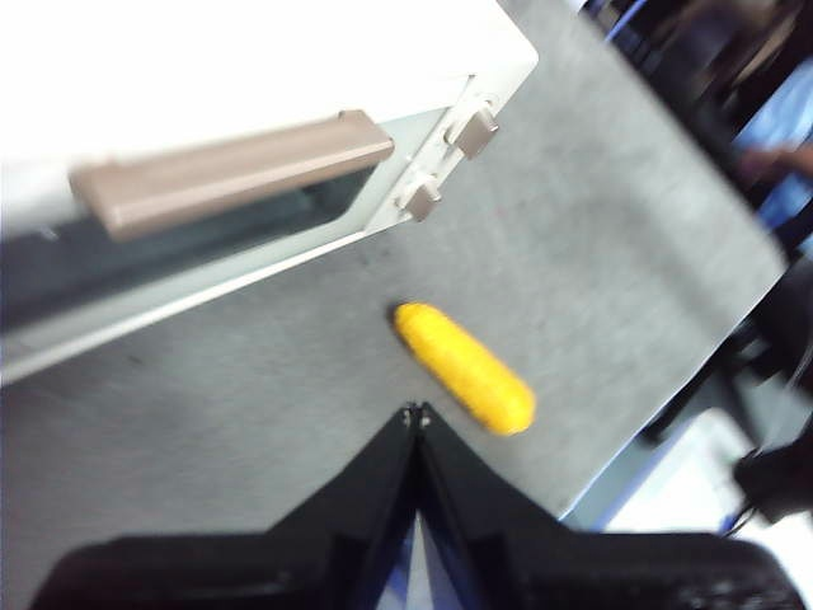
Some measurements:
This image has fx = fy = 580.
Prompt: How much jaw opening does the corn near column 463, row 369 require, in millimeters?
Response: Probably around 45 mm.

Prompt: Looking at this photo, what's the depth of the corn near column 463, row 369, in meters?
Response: 0.44 m or so.

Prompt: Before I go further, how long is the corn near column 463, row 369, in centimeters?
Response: It's about 14 cm long.

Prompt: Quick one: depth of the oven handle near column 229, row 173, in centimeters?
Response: Depth: 22 cm.

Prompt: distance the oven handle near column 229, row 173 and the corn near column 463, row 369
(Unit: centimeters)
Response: Approximately 27 cm.

